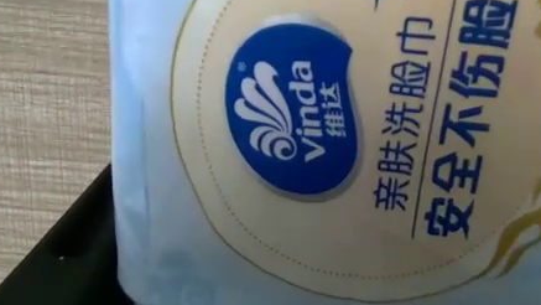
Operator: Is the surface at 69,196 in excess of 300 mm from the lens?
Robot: no
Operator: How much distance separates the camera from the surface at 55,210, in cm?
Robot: 17.9 cm
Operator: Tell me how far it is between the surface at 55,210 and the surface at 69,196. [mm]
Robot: 10 mm
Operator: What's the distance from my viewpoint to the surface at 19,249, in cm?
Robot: 18.5 cm
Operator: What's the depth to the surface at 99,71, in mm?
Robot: 163 mm
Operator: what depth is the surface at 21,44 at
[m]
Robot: 0.164 m
